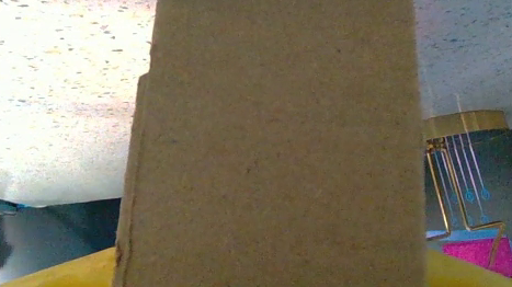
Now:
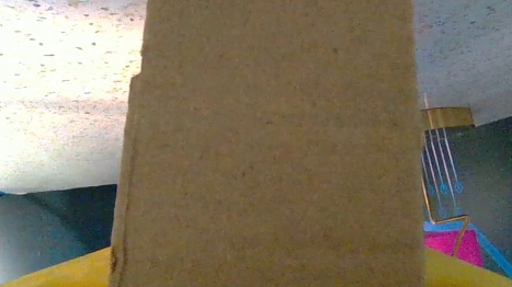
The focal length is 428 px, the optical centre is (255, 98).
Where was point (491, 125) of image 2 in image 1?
out of view
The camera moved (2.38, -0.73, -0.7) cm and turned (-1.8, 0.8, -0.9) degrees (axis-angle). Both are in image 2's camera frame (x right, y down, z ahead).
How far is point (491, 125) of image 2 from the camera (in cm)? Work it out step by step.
Match in image 1: out of view, so can't triangulate
Depth by eye ~ 60.7 cm
